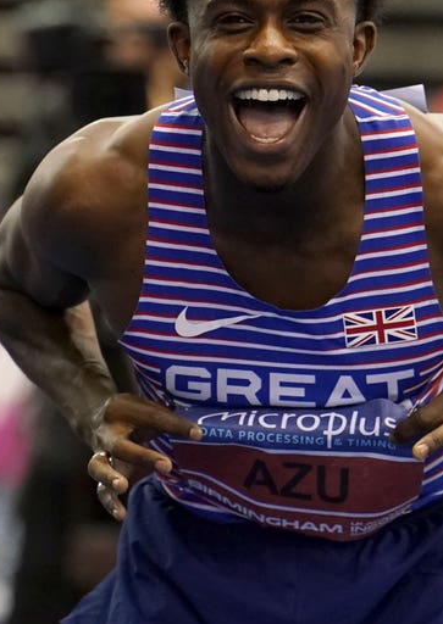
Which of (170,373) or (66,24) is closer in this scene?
(170,373)

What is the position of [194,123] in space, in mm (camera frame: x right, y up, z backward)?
(-33, 230, -4969)

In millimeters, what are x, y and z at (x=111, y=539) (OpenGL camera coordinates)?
(-191, -397, -7110)

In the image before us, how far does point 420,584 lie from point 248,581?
9.0 inches

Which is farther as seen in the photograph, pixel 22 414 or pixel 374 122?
pixel 22 414

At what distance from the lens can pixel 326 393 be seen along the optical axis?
4698 mm

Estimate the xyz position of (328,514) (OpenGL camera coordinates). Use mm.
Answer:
(126, -239, -4789)

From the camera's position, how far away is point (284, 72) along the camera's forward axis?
4.47 metres

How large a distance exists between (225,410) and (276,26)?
1.67 ft

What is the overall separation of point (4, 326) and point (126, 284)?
1.61 ft

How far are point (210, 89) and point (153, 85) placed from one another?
279 centimetres

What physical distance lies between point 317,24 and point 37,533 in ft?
9.35

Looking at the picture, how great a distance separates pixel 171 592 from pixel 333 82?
2.57ft

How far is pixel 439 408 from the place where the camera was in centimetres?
461

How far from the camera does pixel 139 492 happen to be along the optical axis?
5.36 meters

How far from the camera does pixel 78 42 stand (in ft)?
23.9

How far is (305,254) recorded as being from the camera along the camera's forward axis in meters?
4.78

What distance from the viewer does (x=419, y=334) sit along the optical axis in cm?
473

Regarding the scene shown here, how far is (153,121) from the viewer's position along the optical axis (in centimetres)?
499

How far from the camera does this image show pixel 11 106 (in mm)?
21590

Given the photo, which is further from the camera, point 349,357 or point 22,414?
point 22,414
